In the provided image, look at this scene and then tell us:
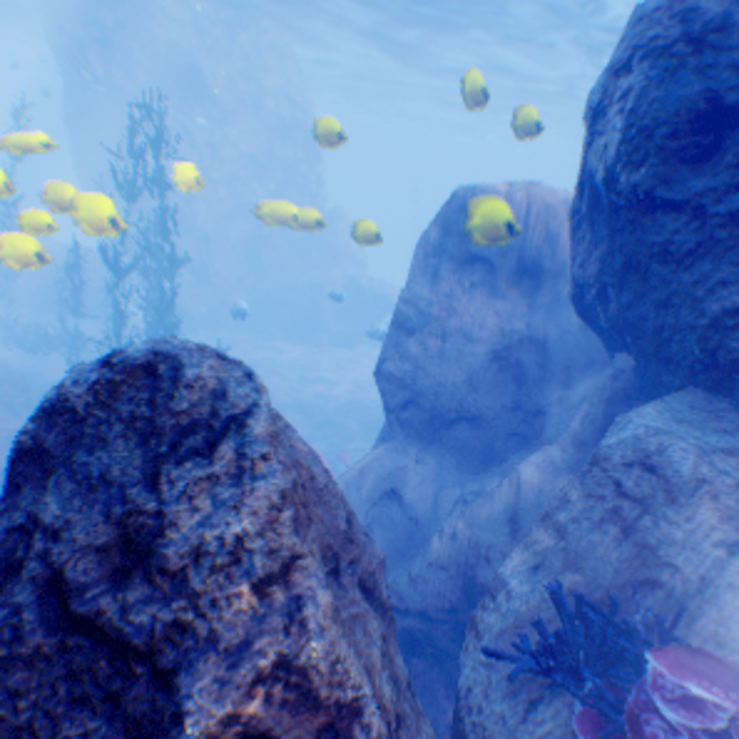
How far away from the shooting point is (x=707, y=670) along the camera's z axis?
11.9ft

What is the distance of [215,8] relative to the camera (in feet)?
114

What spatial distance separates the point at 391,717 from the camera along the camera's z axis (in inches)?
141

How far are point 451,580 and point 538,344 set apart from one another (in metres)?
4.04

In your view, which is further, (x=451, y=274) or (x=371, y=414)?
(x=371, y=414)

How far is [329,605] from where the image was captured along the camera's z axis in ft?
10.3

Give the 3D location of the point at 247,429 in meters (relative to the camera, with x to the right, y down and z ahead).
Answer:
(-0.46, 0.25, 3.19)

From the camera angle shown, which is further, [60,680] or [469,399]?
[469,399]

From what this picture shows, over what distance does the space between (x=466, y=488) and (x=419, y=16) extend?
24.6m

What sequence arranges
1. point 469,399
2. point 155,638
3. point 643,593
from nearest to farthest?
point 155,638, point 643,593, point 469,399

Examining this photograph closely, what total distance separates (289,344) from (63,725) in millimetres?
31300

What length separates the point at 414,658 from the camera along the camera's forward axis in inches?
316

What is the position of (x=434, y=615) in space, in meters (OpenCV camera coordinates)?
(0.68, 2.53, 7.85)

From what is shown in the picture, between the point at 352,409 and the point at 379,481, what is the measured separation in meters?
14.3

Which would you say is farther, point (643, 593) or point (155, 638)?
point (643, 593)

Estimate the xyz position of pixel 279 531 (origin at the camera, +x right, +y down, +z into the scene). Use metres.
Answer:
(-0.34, 0.64, 3.10)

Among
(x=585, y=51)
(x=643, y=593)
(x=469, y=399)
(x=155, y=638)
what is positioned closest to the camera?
(x=155, y=638)

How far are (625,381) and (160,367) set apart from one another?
5.75 meters

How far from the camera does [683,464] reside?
542 cm

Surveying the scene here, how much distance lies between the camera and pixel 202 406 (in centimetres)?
321

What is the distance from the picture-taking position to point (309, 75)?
4929 cm

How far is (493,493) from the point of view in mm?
7726

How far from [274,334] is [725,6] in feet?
99.0
